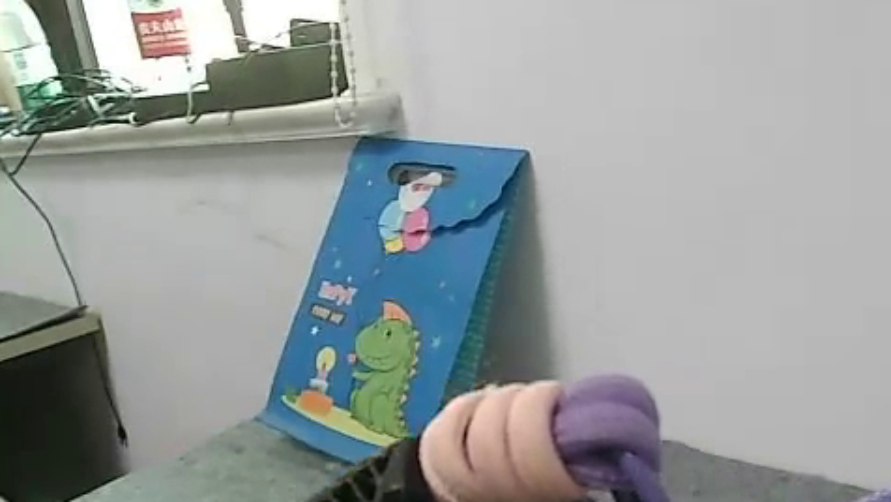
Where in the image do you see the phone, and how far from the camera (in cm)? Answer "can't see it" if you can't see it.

can't see it

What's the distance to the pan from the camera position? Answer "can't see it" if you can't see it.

can't see it

